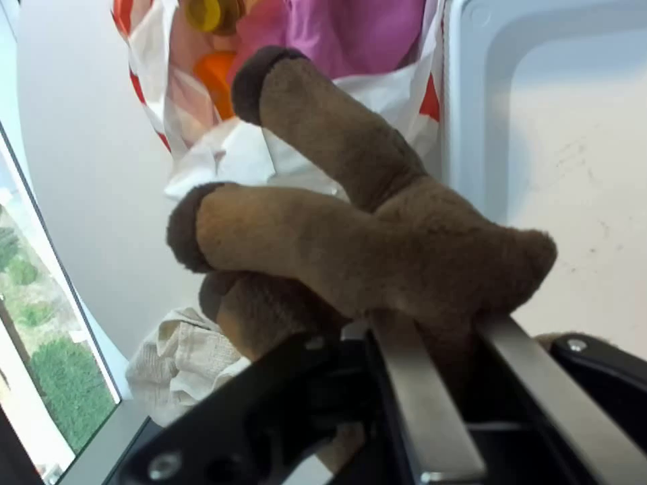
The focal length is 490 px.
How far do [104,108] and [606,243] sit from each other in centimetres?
56.6

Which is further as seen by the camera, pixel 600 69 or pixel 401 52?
pixel 401 52

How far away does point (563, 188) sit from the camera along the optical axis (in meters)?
0.40

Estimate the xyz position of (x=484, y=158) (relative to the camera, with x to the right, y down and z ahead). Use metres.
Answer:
(0.131, -0.068, 0.402)

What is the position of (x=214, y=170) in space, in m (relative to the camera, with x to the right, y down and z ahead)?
(-0.082, -0.055, 0.373)

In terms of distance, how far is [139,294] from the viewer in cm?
72.3

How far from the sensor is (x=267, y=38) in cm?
48.8

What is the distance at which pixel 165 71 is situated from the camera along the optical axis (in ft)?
1.29

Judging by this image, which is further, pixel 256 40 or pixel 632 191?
pixel 256 40

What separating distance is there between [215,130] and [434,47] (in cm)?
19.1

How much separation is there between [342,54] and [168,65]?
5.92 inches

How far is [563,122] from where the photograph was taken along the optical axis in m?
0.38

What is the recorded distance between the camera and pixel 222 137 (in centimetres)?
37.9

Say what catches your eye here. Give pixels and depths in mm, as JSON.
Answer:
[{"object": "pink cloth", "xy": [356, 34], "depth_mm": 438}]

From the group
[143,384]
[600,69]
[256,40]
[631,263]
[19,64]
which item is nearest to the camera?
[600,69]

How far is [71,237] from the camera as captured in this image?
706 mm

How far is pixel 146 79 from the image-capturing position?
402 mm

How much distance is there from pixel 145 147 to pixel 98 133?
0.214ft
